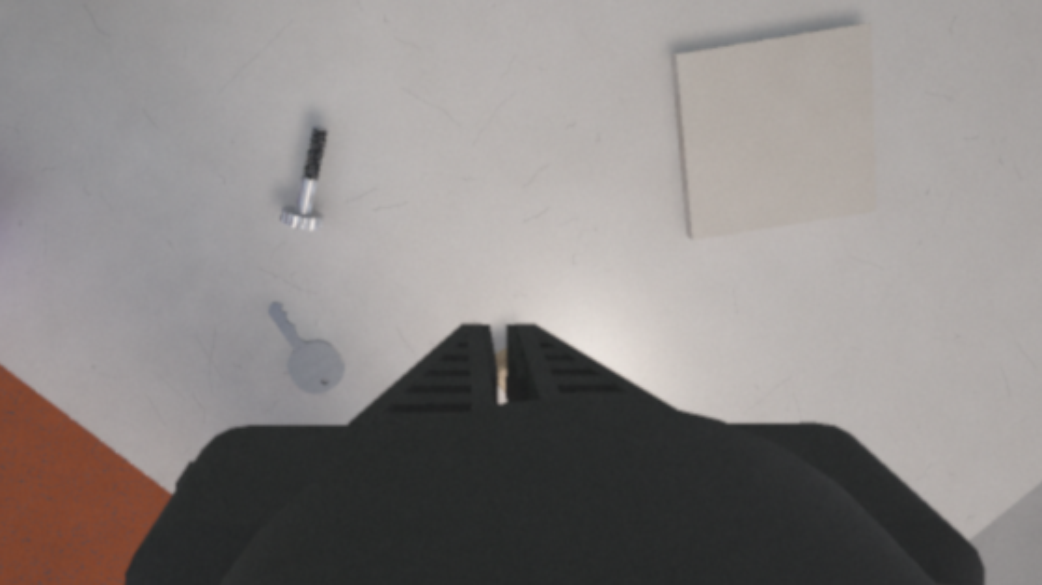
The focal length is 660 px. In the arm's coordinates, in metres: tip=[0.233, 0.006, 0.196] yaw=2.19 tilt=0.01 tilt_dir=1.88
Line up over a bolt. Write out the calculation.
Bolt: pixel (308, 187)
Going straight down, the gripper lands at: (465, 195)
Offset right in the picture ~ -0.071 m
Offset up in the picture ~ 0.006 m
Picture right, in the arm's axes = (cos(yaw), sin(yaw)) = (cos(2.19), sin(2.19)) = (-0.580, 0.814)
Picture up, in the arm's axes = (-sin(yaw), cos(yaw)) = (-0.814, -0.580)
Move = offset right * picture right + offset up * picture up = -0.071 * (-0.580, 0.814) + 0.006 * (-0.814, -0.580) = (0.036, -0.061) m
New position = tip + move = (0.233, 0.006) + (0.036, -0.061) = (0.269, -0.055) m
Length of the move = sqrt(0.036**2 + (-0.061)**2) = 0.071 m
Lined up before the move (within 0.02 m)? 0.071 >= 0.02, so no
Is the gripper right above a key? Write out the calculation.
Key: pixel (308, 356)
Going straight down, the gripper lands at: (465, 195)
Offset right in the picture ~ -0.077 m
Offset up in the picture ~ -0.080 m
Picture right, in the arm's axes = (cos(yaw), sin(yaw)) = (cos(2.19), sin(2.19)) = (-0.580, 0.814)
Picture up, in the arm's axes = (-sin(yaw), cos(yaw)) = (-0.814, -0.580)
Move = offset right * picture right + offset up * picture up = -0.077 * (-0.580, 0.814) + (-0.080) * (-0.814, -0.580) = (0.110, -0.016) m
New position = tip + move = (0.233, 0.006) + (0.110, -0.016) = (0.343, -0.010) m
Length of the move = sqrt(0.110**2 + (-0.016)**2) = 0.111 m
Lined up (within 0.02 m)? 0.111 >= 0.02, so no
